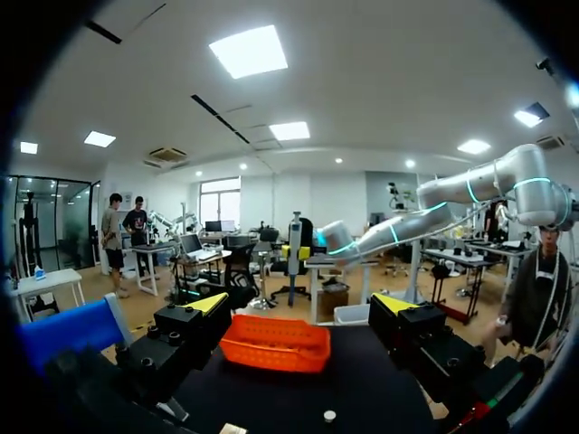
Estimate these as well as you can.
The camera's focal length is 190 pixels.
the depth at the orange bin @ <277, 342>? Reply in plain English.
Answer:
0.52 metres.
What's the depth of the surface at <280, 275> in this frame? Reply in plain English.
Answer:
It's 3.72 metres away.
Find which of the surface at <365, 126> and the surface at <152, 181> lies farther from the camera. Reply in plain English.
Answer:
It would be the surface at <152, 181>.
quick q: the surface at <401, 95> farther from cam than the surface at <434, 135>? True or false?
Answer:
false
